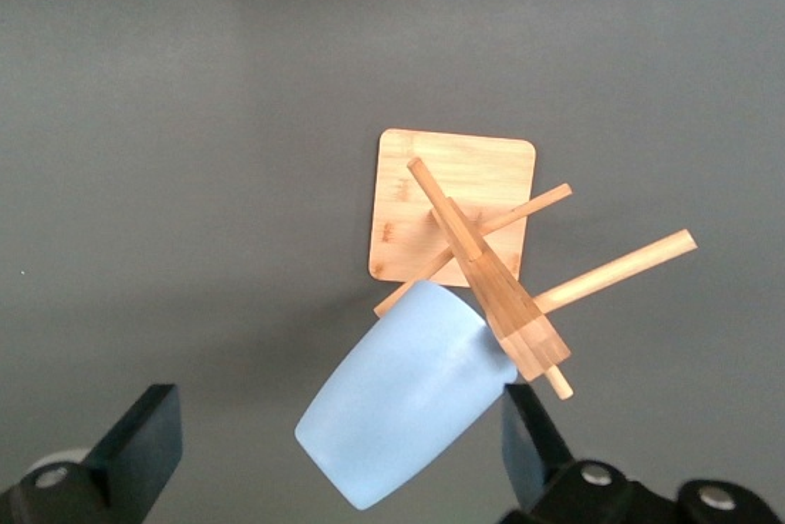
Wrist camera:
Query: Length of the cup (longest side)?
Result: ~10.7 cm.
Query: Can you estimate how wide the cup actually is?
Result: ~6.7 cm.
